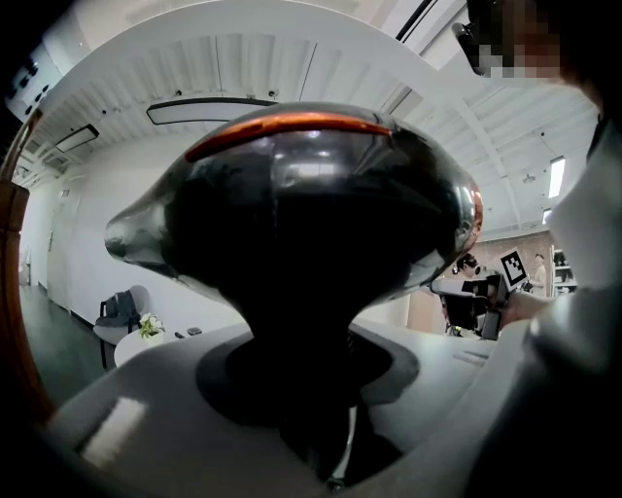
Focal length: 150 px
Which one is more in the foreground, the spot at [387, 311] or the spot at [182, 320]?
the spot at [182, 320]

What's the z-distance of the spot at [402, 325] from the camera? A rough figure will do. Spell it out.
one hundred sixty-two centimetres

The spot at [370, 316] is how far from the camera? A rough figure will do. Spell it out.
one hundred fifty-seven centimetres

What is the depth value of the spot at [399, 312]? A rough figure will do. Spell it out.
one hundred sixty-five centimetres

